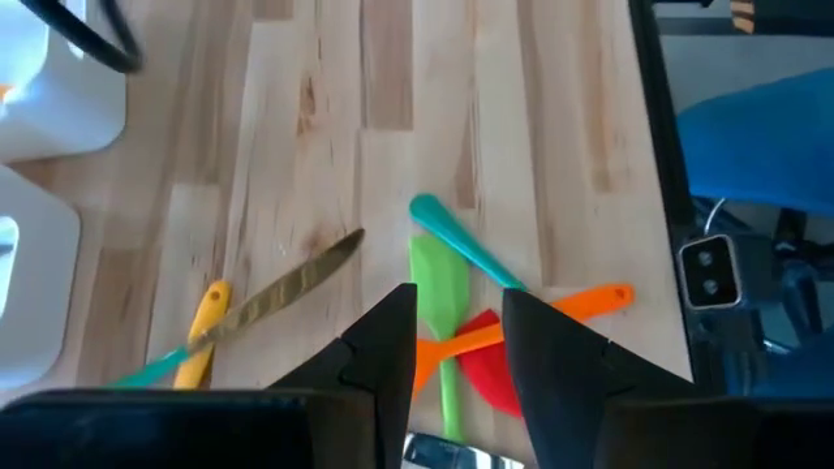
the green spatula at (439, 306) less than 0.11 metres from the end effector fingertips
Answer yes or no.
Answer: No.
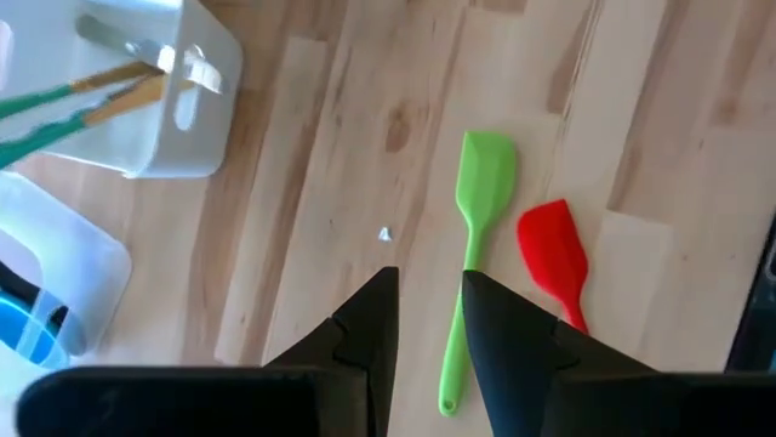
the red spatula at (554, 257) less than 0.08 metres from the end effector fingertips
Answer yes or no.
Answer: No.
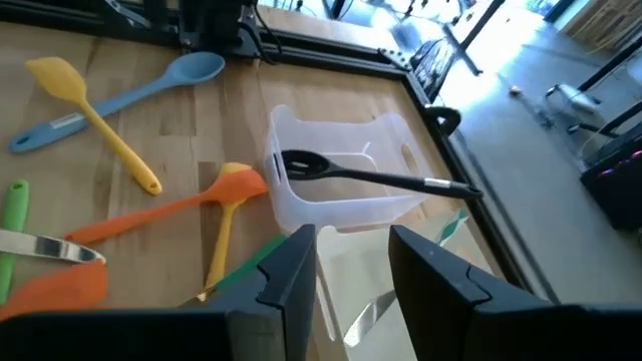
the black spoon at (372, 175) less than 0.16 metres from the end effector fingertips
Answer yes or no.
Answer: No.
